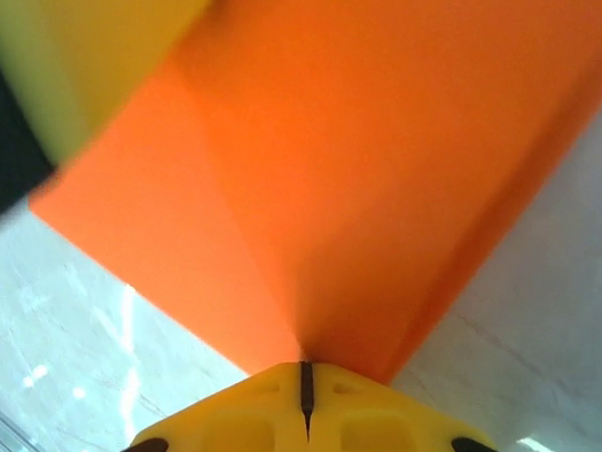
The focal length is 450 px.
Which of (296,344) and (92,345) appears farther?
(92,345)

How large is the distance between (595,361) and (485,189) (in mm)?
29

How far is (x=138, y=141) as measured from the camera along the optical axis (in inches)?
3.54

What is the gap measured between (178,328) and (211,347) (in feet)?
0.036

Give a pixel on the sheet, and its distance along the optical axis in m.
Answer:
[399, 138], 0.063 m

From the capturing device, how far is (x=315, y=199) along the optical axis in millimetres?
75

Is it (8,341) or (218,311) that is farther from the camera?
(8,341)

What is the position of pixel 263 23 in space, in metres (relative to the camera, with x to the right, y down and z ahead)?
(-0.006, -0.030, 0.066)

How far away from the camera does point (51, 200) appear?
116mm

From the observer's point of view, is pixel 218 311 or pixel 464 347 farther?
pixel 218 311

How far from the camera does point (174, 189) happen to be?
3.57 inches

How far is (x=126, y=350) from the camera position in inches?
5.12

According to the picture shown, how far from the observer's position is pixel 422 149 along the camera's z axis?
6.2 centimetres

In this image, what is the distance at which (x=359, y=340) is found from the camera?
83 mm

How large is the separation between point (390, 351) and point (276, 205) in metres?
0.033

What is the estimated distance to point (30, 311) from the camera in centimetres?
15.3

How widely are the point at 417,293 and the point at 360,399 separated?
20 mm

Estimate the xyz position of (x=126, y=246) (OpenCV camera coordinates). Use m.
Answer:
(-0.042, 0.005, 0.107)
